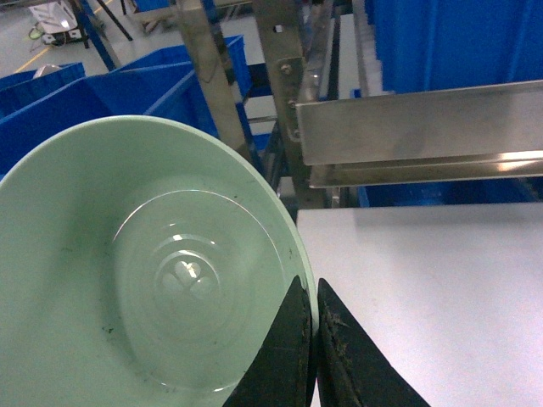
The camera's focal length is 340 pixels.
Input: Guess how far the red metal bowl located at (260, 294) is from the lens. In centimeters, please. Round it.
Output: Red metal bowl not visible.
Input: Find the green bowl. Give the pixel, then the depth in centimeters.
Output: (145, 280), 15 cm
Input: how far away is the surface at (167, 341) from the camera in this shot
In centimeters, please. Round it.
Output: 14 cm.
